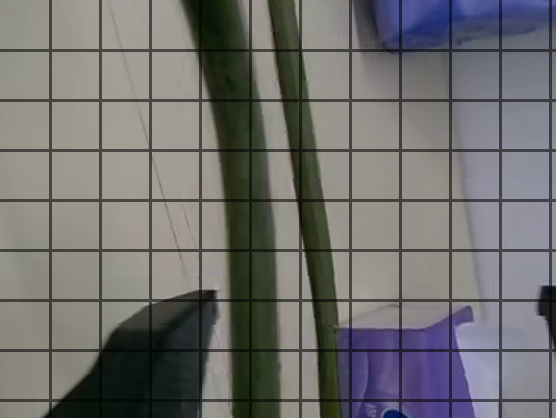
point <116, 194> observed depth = 22 centimeters
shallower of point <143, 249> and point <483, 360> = point <143, 249>
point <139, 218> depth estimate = 22 centimeters
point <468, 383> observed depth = 34 centimeters
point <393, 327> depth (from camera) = 34 centimeters
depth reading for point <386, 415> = 33 centimeters
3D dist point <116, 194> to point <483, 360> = 26 centimeters
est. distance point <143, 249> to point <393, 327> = 17 centimeters
